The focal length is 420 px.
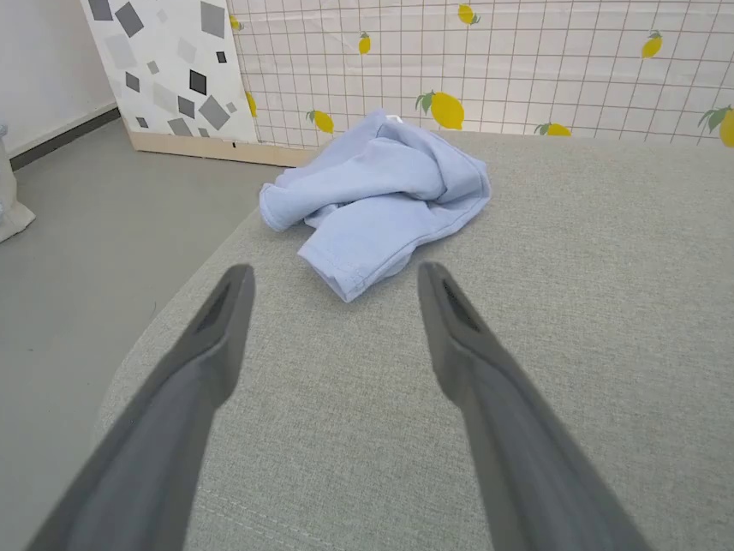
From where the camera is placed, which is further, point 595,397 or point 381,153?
point 381,153

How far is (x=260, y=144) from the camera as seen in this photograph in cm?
125.7

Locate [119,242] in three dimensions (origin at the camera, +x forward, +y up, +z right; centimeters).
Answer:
(104.8, 8.7, -66.5)

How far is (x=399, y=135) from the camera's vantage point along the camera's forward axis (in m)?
0.379

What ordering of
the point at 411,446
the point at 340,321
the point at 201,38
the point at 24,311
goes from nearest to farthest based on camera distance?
1. the point at 411,446
2. the point at 340,321
3. the point at 24,311
4. the point at 201,38

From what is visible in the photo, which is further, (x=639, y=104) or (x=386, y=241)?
(x=639, y=104)

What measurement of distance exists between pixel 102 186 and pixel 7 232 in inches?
12.88

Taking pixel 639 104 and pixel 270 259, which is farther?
pixel 639 104

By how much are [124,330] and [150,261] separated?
222mm

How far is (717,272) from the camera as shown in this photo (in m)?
0.317

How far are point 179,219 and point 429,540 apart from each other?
1093mm

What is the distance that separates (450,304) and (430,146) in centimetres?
28.2

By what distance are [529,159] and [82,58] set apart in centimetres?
188.3

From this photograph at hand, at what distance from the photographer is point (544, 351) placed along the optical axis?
0.926ft

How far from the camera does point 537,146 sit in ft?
1.602

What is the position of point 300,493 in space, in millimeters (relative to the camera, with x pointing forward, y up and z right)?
(236, -121, -37)

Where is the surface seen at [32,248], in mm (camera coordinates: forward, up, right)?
(1046, 71, -929)

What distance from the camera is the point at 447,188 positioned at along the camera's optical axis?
0.354m

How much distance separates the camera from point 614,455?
0.785ft

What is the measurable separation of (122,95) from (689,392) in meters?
1.607

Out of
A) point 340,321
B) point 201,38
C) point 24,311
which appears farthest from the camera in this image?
point 201,38

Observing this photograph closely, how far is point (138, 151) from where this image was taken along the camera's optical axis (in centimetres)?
149.0

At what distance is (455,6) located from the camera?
0.870 m
